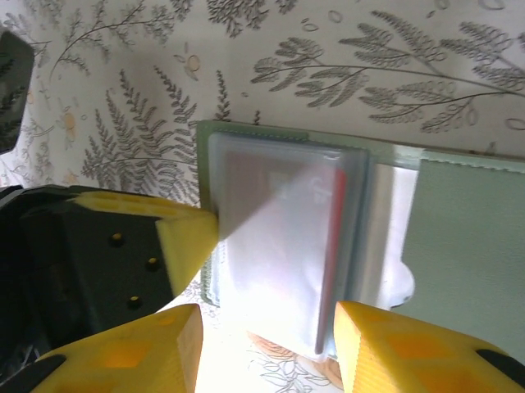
Looking down the gripper's axis, the fingertips are behind the wallet near column 467, row 237 by 1.9 cm.
The lateral shift required before the jaws line up with the red card near column 330, row 237 is 2.5 cm right.
The in-plane displacement between the gripper axis and the wallet near column 467, row 237 amounts to 6.6 cm right and 1.5 cm up.
The up/down move of the end effector in its own frame that lines it up with the red card near column 330, row 237 is 0.4 cm up.
From where the picture was taken, the red card near column 330, row 237 is about 12.5 cm away.
